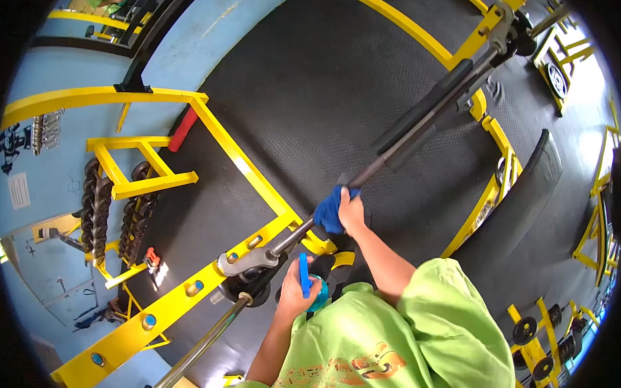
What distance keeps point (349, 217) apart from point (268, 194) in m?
0.632

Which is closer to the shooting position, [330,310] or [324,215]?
[330,310]

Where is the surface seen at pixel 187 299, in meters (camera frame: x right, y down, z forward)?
(-0.289, 0.248, 0.376)

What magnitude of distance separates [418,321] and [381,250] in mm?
213

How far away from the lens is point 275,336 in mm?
331

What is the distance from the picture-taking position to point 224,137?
1066 mm

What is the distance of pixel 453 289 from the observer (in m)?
0.214

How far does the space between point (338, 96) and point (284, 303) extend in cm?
104.4

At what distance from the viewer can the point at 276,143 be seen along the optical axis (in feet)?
3.894

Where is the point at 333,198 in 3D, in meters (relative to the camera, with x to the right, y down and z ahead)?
(0.061, 0.013, 0.562)

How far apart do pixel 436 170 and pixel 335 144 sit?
58.9 centimetres

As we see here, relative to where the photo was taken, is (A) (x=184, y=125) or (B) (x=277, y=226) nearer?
(B) (x=277, y=226)

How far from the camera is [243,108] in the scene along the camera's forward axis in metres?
1.202

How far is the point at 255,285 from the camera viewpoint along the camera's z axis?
2.023 ft

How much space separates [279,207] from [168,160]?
110.3cm

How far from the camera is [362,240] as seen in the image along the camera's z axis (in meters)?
0.458

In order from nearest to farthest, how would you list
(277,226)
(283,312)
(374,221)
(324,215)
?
(283,312) < (324,215) < (277,226) < (374,221)

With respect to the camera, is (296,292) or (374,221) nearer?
(296,292)

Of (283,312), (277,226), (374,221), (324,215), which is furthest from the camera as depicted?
(374,221)

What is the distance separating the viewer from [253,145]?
4.077ft

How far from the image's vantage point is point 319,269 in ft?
3.141

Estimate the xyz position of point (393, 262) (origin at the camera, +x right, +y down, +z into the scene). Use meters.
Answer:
(0.167, 0.139, 0.377)

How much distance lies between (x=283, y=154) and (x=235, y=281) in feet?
2.537
